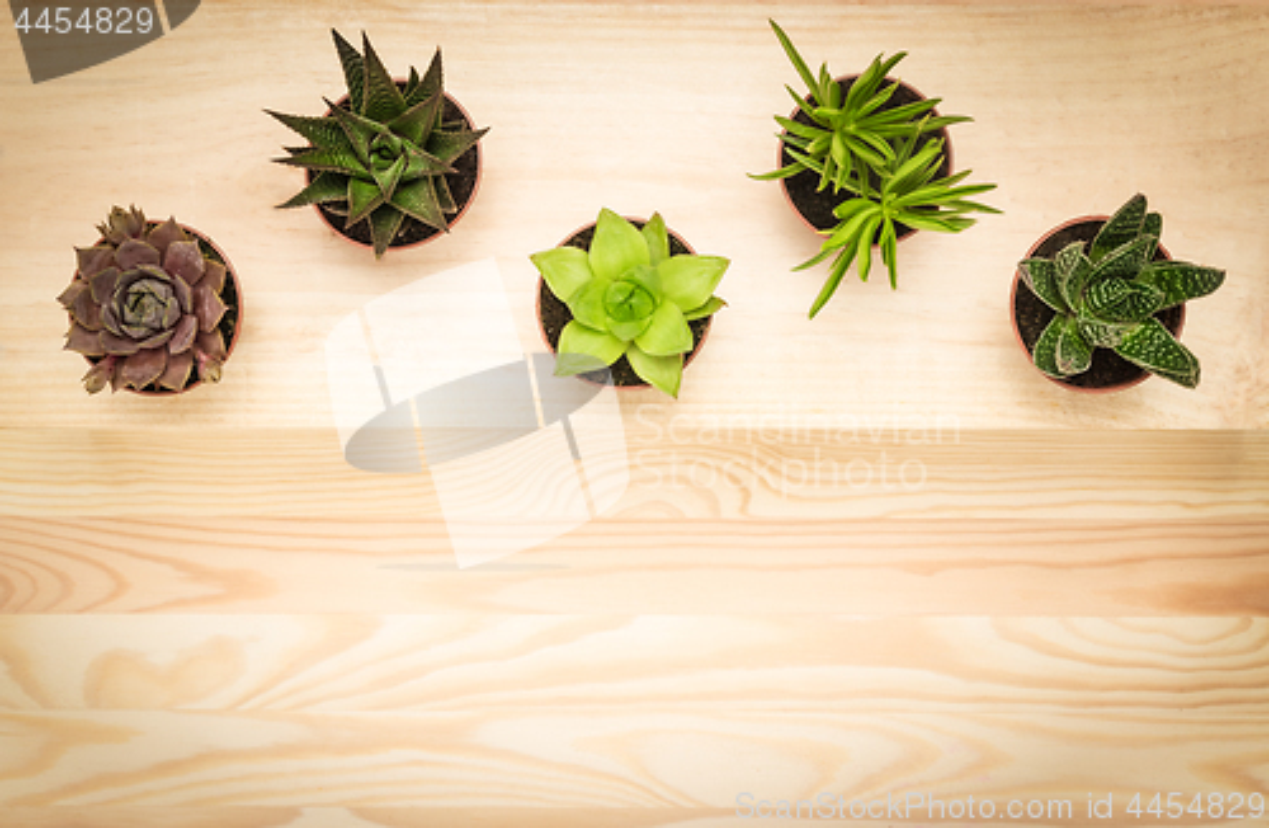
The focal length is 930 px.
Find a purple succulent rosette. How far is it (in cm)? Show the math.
Location: (145, 306)
Edge pixels: (123, 209), (166, 389)
Apparent size = √((166 - 123)² + (389 - 209)²) = 185 px
Real size ≈ 6.0 cm
Distance = focal length × real size / apparent size = 930 × 6.0 / 185 = 30.2 cm
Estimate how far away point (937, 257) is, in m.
0.328
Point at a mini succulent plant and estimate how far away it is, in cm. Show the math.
Location: (871, 166)
Edge pixels: (772, 21), (897, 285)
Apparent size = √((897 - 772)² + (285 - 21)²) = 292 px
Real size ≈ 9.4 cm
Distance = focal length × real size / apparent size = 930 × 9.4 / 292 = 29.9 cm
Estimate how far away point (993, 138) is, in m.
0.327
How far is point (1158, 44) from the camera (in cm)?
32.7
